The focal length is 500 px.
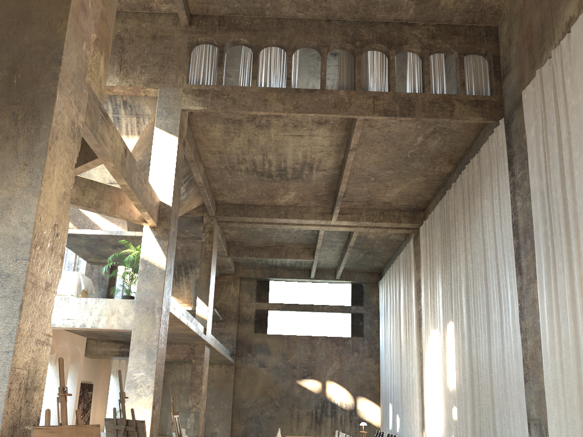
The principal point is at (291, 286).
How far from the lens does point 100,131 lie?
7985mm

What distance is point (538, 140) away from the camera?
404 inches

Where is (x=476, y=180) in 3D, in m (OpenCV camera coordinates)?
(5.04, -2.89, 13.61)

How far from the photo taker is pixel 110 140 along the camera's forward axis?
841 cm

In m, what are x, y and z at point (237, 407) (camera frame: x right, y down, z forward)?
(-2.90, 6.53, 26.98)

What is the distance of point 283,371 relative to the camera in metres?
27.4

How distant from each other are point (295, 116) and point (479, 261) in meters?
6.23

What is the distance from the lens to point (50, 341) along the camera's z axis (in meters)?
4.74

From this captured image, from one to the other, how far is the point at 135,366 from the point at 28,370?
21.9 ft

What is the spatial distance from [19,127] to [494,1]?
12.0 m

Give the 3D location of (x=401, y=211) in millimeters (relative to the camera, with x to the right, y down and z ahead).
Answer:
(4288, -2903, 19577)

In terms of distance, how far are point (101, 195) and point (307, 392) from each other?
61.6ft

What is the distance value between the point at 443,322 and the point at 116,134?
11.4 m

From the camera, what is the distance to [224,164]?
1637 centimetres

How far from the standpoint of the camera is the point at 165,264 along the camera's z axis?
11.4 metres

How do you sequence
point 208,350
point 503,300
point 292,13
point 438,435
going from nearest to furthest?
point 503,300
point 292,13
point 438,435
point 208,350

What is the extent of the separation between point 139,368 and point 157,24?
28.8 feet

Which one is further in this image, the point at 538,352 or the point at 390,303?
the point at 390,303

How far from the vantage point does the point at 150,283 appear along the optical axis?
11.3 metres

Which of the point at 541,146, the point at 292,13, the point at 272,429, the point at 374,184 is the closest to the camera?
the point at 541,146

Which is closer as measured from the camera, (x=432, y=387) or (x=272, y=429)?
(x=432, y=387)

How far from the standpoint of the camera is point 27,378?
433cm

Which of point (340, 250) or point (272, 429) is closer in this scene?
point (340, 250)
